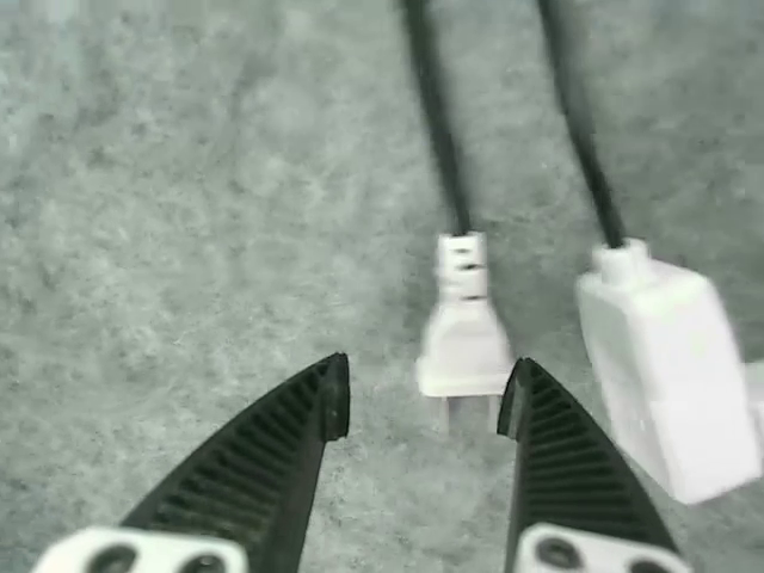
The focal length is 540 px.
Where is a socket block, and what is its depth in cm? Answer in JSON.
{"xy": [669, 382], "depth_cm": 11.0}
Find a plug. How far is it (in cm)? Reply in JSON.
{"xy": [464, 346], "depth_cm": 13.4}
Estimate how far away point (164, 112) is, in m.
0.123
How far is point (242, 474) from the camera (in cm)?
9.2
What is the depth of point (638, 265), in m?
0.114
